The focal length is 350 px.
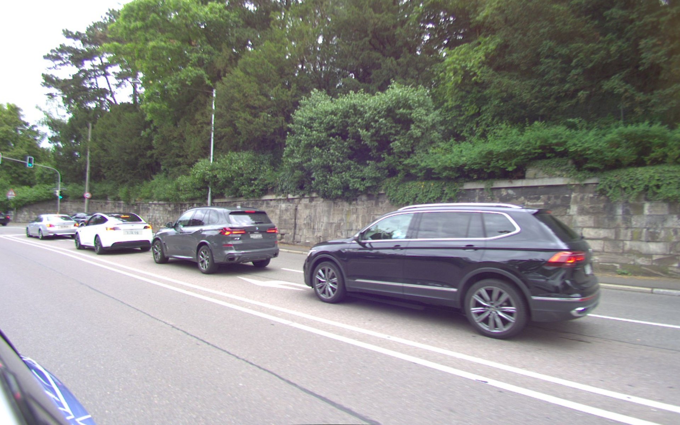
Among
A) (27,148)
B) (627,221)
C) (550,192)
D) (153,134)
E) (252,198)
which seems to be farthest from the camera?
(27,148)

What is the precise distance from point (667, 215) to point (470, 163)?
4.68 meters

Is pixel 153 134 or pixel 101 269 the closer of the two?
pixel 101 269

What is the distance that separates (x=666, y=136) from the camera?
8152 mm

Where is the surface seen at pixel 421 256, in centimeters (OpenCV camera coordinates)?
(121, 61, 493)

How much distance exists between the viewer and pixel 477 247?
4.55 meters

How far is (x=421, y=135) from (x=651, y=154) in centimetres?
609

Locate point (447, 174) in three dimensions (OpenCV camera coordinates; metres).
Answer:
(3.63, -1.15, 11.37)

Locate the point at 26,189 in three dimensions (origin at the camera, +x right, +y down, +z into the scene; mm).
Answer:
(-37742, -2584, 43286)

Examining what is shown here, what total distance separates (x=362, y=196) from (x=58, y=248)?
48.0ft

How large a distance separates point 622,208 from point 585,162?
1.46m

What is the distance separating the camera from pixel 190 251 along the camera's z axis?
962cm

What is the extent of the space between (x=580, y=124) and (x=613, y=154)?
8.67ft

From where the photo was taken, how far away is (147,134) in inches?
1135

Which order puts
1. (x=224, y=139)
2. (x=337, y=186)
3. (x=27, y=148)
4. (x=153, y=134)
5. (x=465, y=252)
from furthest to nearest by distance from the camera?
(x=27, y=148) → (x=153, y=134) → (x=224, y=139) → (x=337, y=186) → (x=465, y=252)

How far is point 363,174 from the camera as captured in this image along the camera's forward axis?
14.0 metres

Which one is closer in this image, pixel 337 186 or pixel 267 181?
pixel 337 186

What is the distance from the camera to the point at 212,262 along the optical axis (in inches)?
350

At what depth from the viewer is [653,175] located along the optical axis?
27.2 feet

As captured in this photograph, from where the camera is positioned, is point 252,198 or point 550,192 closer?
point 550,192

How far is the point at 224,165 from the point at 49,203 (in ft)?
102

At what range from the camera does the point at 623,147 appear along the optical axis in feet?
29.0

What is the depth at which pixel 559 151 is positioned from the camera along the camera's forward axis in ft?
34.1
